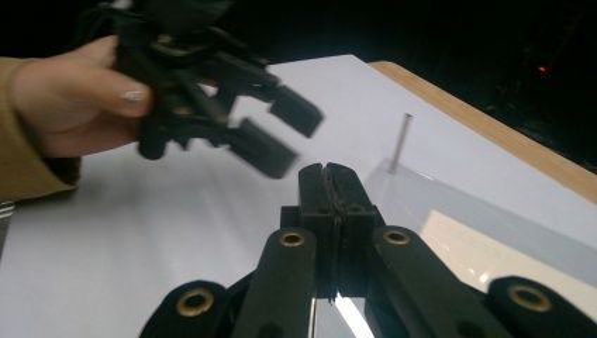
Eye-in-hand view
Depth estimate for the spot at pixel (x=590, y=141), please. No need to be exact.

141 centimetres

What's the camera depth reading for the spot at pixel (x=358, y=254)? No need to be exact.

8 centimetres

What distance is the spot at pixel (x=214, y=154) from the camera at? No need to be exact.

33 centimetres

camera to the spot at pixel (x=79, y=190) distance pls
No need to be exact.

27 centimetres

